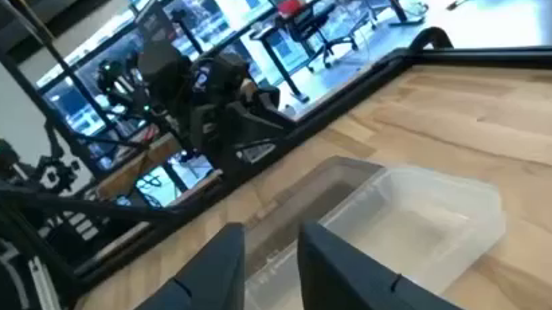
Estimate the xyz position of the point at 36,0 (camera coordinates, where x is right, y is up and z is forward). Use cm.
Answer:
(-196.7, 127.3, 348.0)

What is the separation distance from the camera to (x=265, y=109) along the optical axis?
634mm

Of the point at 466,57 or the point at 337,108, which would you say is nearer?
the point at 466,57

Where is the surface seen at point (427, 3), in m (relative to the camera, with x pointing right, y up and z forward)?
(1.478, 1.486, 4.474)

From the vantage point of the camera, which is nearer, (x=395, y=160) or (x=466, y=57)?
(x=395, y=160)

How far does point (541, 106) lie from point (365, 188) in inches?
7.60

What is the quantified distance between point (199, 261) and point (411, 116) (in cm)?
57.9

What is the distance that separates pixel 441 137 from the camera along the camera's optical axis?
1.705 feet

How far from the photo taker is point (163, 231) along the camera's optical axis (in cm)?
76.7

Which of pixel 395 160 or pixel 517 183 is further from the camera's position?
pixel 395 160

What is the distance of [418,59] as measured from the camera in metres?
0.79

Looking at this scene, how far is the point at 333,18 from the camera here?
4.27 m

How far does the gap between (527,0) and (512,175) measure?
3.52 metres

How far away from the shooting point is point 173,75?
59.2cm

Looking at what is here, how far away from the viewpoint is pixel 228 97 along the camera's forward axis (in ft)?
2.00

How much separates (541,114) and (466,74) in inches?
7.94

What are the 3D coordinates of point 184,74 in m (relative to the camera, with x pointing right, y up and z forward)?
(-0.128, 0.111, 0.604)

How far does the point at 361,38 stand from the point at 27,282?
13.471ft

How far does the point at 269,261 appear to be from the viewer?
1.612ft

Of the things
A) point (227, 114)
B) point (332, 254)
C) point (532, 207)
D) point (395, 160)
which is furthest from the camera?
point (227, 114)

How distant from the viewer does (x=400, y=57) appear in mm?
802

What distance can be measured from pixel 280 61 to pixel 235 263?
4.17 m

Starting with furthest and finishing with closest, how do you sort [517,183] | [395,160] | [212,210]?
[212,210] → [395,160] → [517,183]
